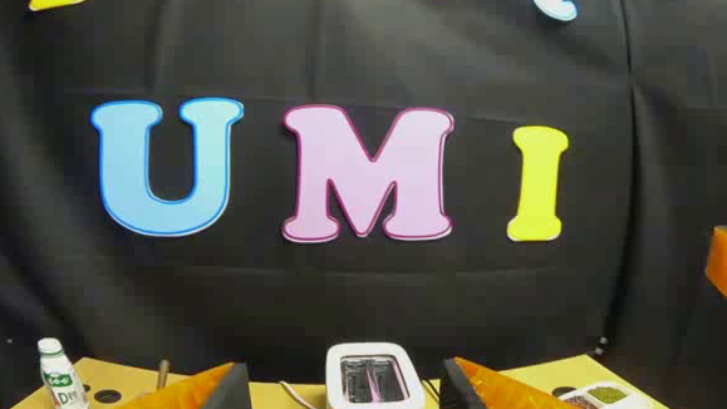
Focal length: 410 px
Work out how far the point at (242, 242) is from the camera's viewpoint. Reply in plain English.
The point at (242, 242) sits 0.78m from the camera.
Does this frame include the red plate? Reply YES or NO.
NO
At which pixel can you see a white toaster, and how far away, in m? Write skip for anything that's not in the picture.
(373, 408), 0.42m
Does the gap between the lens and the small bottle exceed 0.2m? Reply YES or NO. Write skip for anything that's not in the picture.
YES
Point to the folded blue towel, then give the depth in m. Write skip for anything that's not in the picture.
skip
